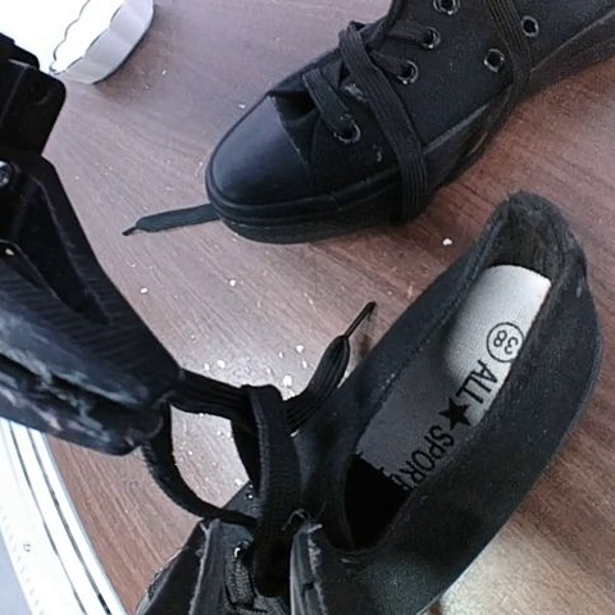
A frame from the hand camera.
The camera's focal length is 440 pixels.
- Where would the printed insole land, top or bottom, once the image is given a quarter-turn counterclockwise?
= top
- Should a rope on the printed insole be pulled rightwards to centre it in the frame?
= no
